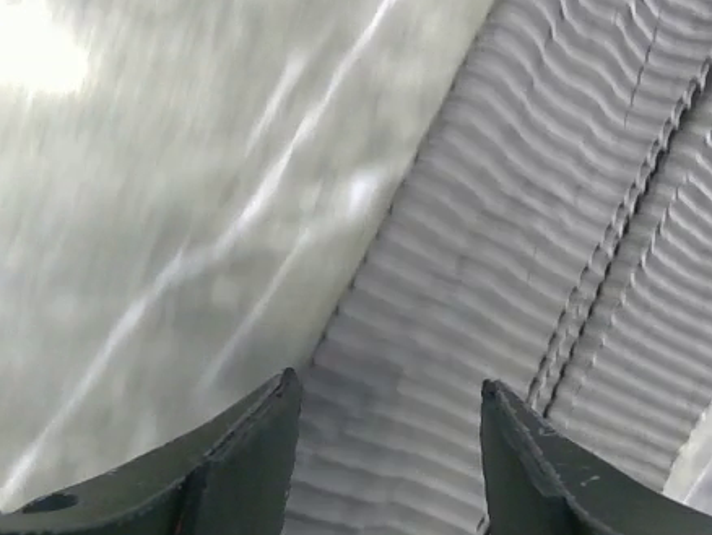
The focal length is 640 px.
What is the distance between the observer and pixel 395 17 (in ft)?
0.701

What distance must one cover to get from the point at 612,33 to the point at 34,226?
214 millimetres

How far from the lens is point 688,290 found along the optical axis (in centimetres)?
27.4

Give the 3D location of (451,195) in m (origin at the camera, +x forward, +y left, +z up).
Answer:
(0.231, -0.035, 0.026)

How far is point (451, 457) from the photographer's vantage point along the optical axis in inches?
9.36

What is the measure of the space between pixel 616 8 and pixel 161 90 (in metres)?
0.175

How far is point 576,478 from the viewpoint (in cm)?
8.3

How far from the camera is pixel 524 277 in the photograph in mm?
243

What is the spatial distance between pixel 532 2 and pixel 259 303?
0.482ft

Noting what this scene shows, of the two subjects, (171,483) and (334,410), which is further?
(334,410)

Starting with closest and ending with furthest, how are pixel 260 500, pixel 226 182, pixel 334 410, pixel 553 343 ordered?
pixel 260 500, pixel 226 182, pixel 334 410, pixel 553 343

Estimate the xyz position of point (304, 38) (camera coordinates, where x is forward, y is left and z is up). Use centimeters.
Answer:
(20.2, 1.5, 7.0)

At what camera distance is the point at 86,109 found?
0.593 feet

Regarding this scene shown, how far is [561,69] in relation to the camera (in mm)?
243

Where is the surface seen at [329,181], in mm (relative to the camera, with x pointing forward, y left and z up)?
(212, 8, 28)

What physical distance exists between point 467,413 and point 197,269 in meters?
0.114

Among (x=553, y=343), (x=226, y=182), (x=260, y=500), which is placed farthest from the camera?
(x=553, y=343)

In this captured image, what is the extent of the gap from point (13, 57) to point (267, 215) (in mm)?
77

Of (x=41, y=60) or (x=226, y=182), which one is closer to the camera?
(x=41, y=60)

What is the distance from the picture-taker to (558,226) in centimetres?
24.7

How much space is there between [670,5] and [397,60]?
12.4 centimetres

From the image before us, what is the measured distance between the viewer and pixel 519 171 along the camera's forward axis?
0.240 metres

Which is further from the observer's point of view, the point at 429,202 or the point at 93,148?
the point at 429,202
